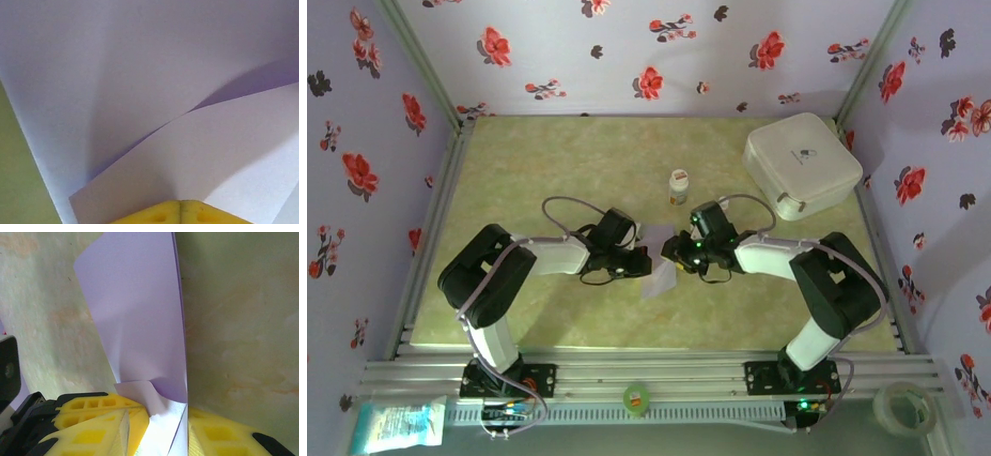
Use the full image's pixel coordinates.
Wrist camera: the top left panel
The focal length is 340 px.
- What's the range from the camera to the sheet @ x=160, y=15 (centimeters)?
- That's 7.9 cm.
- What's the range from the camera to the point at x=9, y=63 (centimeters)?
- That's 6.5 cm.
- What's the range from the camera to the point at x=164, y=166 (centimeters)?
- That's 8.9 cm.
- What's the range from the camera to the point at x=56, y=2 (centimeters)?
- That's 6.6 cm.
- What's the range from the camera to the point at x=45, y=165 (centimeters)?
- That's 7.3 cm.
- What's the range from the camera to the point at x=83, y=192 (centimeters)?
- That's 7.9 cm.
